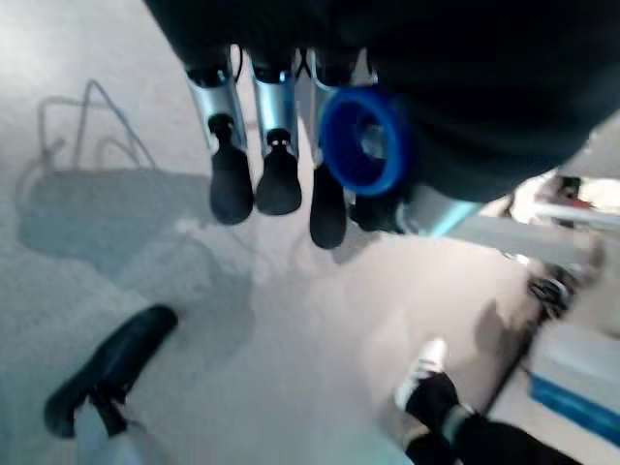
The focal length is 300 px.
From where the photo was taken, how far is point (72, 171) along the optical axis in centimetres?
36.3

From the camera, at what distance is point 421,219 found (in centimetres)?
9.6

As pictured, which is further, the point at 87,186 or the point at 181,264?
the point at 181,264

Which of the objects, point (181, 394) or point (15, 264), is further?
point (181, 394)

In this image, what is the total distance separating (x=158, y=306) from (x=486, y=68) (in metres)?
0.50

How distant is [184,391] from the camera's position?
0.53m

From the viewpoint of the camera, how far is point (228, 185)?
11.1 cm

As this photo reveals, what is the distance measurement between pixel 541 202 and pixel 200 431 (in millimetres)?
1353

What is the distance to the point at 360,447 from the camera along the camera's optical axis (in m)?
0.94

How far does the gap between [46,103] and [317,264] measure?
0.46 m

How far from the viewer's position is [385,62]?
0.06 m

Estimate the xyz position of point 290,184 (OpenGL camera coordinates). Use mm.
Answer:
(-10, 26, -120)

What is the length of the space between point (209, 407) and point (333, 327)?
300 mm

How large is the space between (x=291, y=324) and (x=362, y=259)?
0.727 ft

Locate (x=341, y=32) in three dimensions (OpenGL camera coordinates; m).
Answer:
(0.005, 0.044, -0.063)

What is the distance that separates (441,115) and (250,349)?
58.7cm

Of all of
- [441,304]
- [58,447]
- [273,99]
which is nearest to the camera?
[273,99]

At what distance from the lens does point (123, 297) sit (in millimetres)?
430

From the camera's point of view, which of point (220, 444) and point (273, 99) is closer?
point (273, 99)

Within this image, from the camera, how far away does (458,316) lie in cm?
111.0

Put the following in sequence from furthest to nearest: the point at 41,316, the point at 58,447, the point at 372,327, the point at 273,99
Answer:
the point at 372,327 → the point at 58,447 → the point at 41,316 → the point at 273,99

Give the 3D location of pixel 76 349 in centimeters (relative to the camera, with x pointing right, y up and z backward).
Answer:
(-32.2, -13.5, -40.9)

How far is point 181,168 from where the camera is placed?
43.5 cm
